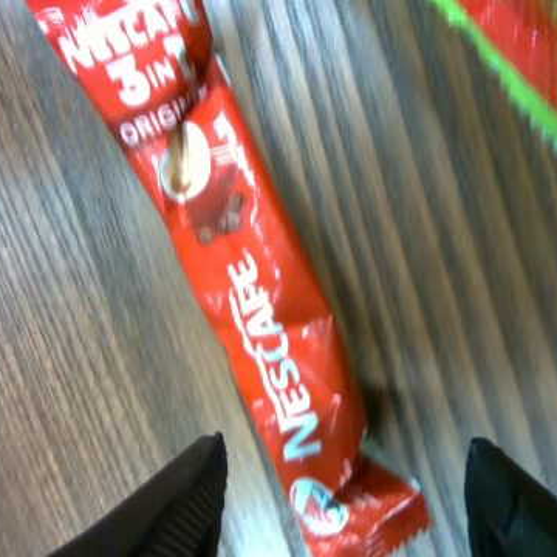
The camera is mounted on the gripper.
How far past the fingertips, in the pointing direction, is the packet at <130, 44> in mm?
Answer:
About 46 mm along the axis.
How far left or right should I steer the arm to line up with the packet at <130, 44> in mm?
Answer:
My estimate is 46 mm to the left.
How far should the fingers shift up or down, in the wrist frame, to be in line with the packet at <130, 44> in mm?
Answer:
Roughly 72 mm up.
